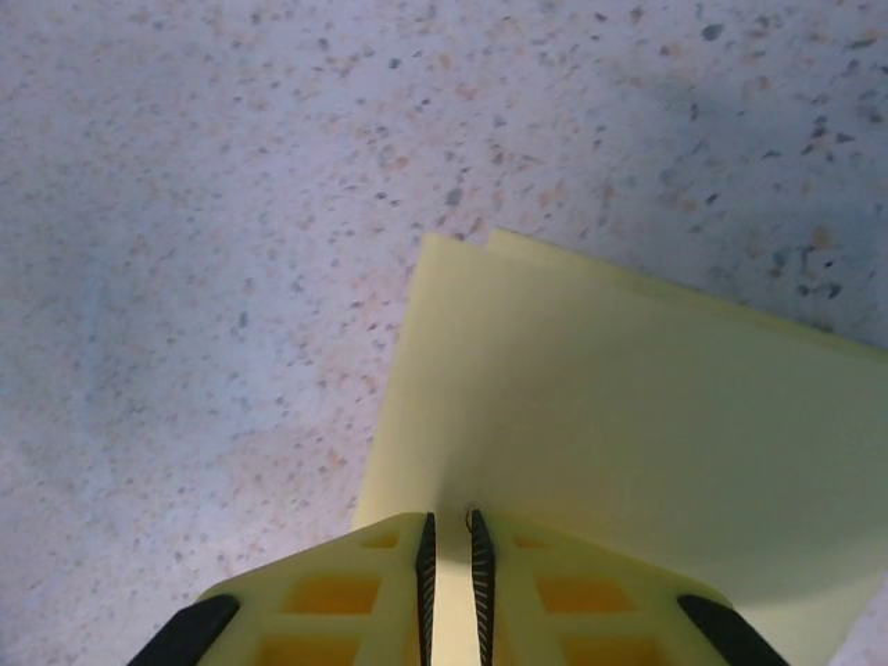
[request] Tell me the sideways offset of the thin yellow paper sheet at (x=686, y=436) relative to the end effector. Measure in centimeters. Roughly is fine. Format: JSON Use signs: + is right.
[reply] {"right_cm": 5}
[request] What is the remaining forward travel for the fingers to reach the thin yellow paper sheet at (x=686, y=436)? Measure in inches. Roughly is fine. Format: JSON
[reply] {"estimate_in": 1}
